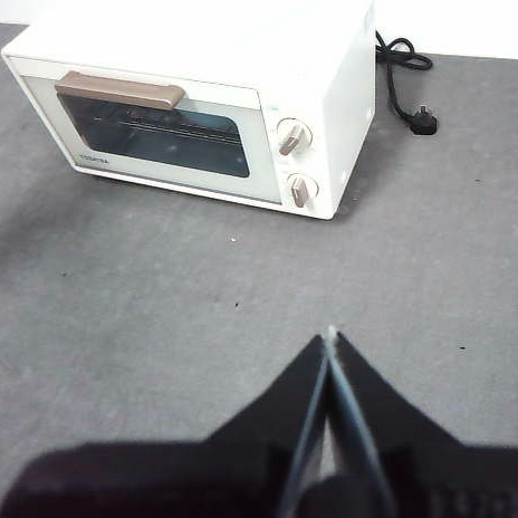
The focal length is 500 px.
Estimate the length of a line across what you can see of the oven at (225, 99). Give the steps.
Actual span ≈ 40.8 cm
Endpoints: (27, 96), (374, 102)
Apparent span = √((374 − 27)² + (102 − 96)²) = 347 px
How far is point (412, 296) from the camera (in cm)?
55.6
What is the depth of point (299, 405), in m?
0.090
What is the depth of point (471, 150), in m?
0.691
